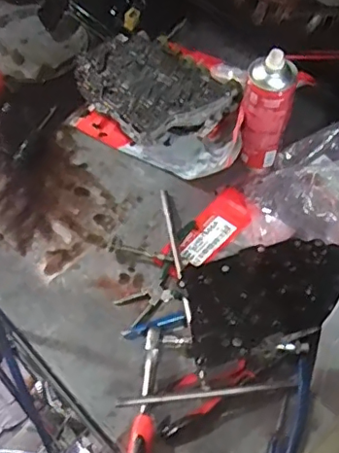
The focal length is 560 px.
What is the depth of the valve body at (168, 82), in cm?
87.3
